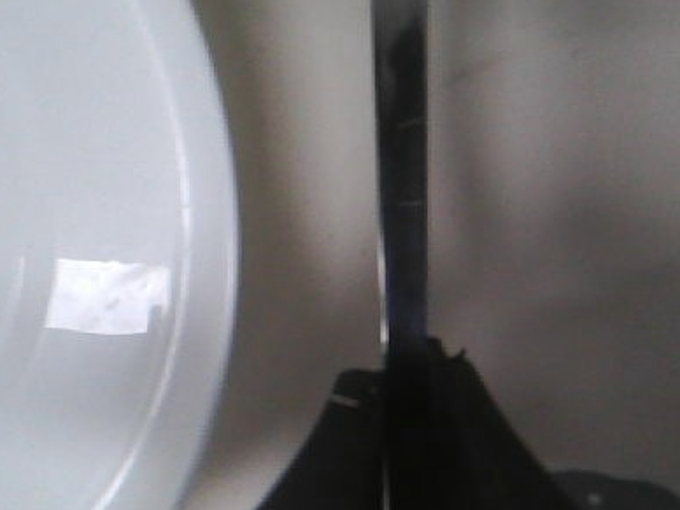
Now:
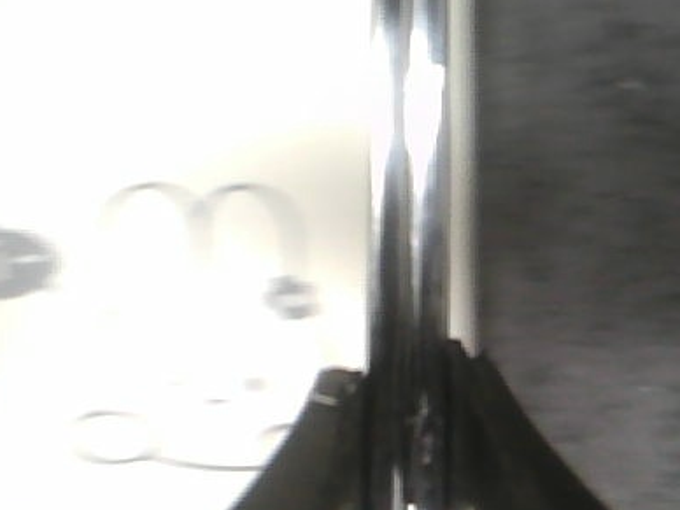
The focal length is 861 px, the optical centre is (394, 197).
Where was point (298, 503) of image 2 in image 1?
on the gripper
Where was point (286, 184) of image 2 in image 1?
out of view
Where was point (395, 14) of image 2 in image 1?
moved
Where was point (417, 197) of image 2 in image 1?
moved
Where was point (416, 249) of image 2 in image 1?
moved
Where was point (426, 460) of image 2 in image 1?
moved
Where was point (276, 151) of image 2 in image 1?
out of view
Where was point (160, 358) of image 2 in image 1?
out of view
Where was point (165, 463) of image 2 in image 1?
out of view
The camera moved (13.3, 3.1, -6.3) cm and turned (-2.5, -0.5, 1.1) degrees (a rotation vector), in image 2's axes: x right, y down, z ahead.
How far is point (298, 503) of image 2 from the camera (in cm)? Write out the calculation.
In image 1: it moves with the camera, so can't triangulate
Depth by eye ~ 8.0 cm
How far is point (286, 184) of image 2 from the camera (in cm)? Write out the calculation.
In image 1: out of view, so can't triangulate
Depth by eye ~ 19.9 cm
